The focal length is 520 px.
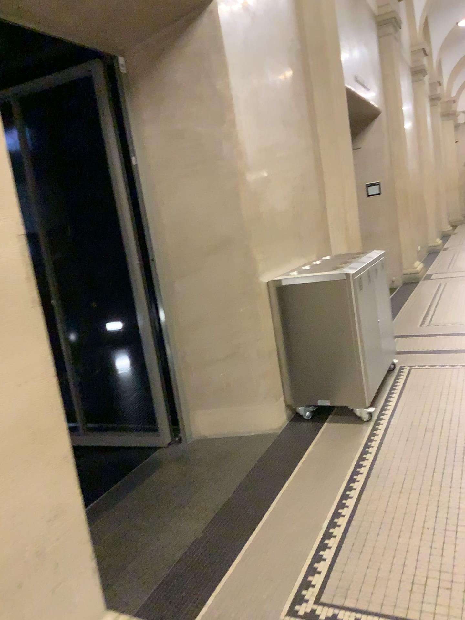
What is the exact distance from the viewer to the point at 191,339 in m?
3.43

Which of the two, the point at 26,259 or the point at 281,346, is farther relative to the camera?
the point at 281,346

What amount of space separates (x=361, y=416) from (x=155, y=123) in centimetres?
233

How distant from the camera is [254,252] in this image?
3424 mm

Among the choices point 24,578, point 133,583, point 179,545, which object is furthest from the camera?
point 179,545

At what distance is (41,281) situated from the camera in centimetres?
359

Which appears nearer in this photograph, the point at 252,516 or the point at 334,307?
the point at 252,516

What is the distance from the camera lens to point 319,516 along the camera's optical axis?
2.42 m

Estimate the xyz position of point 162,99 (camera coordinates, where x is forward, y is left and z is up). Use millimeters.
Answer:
(3184, 427, 1258)

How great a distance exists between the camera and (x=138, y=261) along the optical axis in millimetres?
3326

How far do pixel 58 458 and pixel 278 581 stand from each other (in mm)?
1076

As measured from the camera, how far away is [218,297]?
336 cm

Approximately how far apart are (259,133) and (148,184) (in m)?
0.90

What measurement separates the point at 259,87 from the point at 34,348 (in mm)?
2871

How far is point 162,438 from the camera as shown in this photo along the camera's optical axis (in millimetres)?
3527

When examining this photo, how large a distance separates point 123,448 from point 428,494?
6.57ft

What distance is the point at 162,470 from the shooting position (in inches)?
124

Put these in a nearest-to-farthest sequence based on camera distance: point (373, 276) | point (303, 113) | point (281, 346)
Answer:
point (281, 346), point (373, 276), point (303, 113)

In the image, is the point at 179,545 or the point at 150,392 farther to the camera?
the point at 150,392

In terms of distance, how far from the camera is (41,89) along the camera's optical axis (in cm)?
331

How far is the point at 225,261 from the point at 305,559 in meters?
1.80

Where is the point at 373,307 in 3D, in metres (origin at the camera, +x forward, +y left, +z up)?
(3.98, -1.09, -0.03)

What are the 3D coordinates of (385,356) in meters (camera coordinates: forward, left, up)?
(4.29, -1.28, -0.44)
